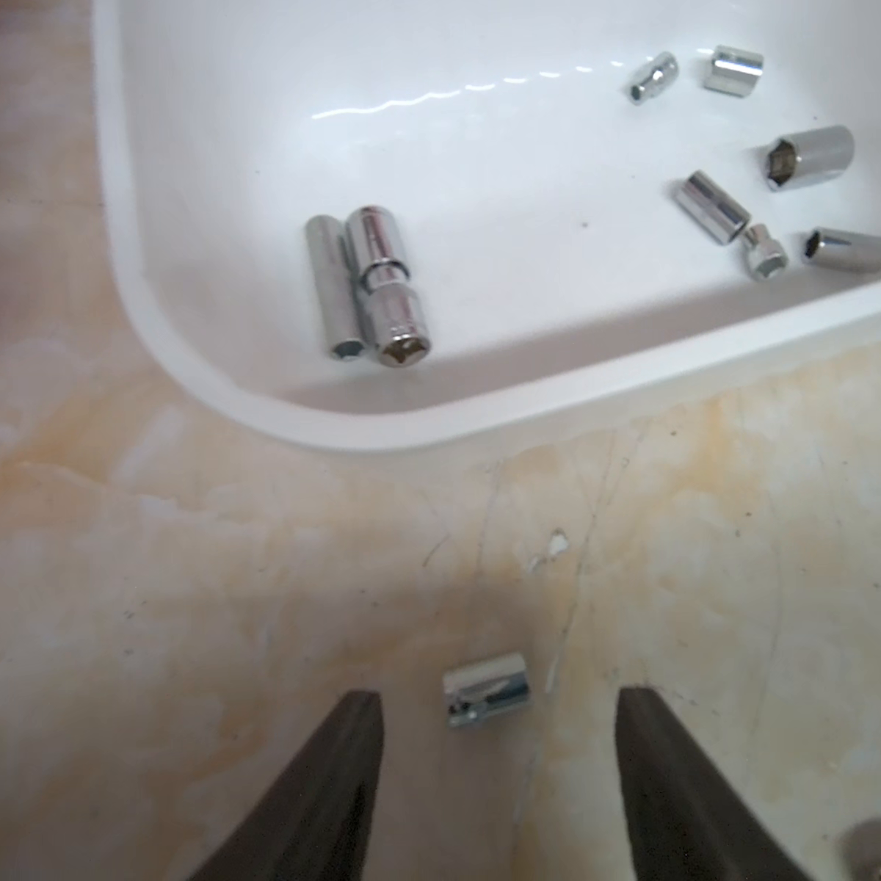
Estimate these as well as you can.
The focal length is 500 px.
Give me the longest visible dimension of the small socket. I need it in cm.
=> In the real world, the longest dimension of the small socket is about 2.1 cm.
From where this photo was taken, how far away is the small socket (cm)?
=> In this image, the depth of the small socket is roughly 12.1 cm.
